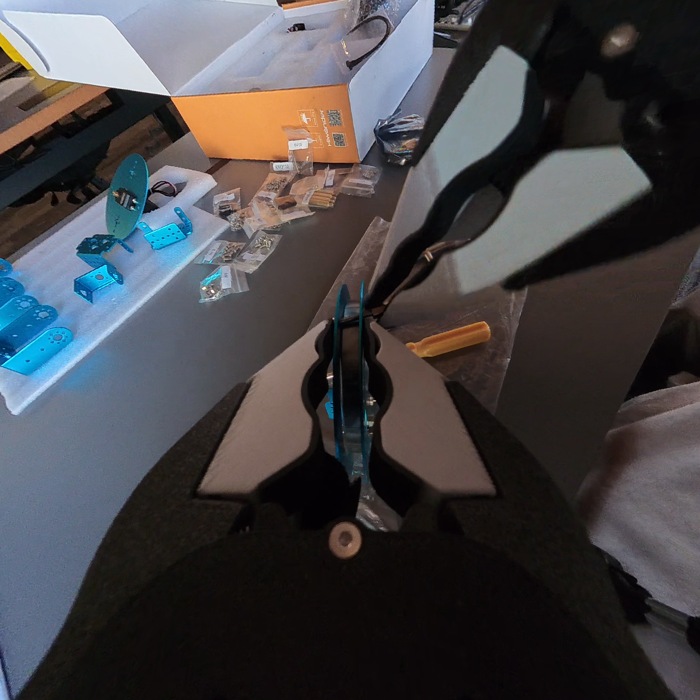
(1) How far from pixel (697, 674) is the orange-and-white box at pixel (265, 121)? Use a full sentence.
Solution: A straight line from the orange-and-white box at pixel (265, 121) to pixel (697, 674) would be 58.8 cm long.
(2) How far from the grey table at pixel (159, 386) is pixel (480, 235)? Use a full sentence.
Solution: A straight line from pixel (480, 235) to the grey table at pixel (159, 386) would be 30.7 cm long.
(3) How far from pixel (270, 154) is pixel (114, 334)? Use a full sentence.
Solution: A straight line from pixel (114, 334) to pixel (270, 154) would be 32.8 cm long.
(4) How far from pixel (680, 206) is pixel (364, 132)? Use a full sentence.
Solution: A straight line from pixel (364, 132) to pixel (680, 206) would be 40.6 cm long.
(5) What distance is the orange-and-white box at pixel (265, 121) from the camera at? Use a full sentence.
Solution: The distance between the camera and the orange-and-white box at pixel (265, 121) comes out to 39.4 cm.
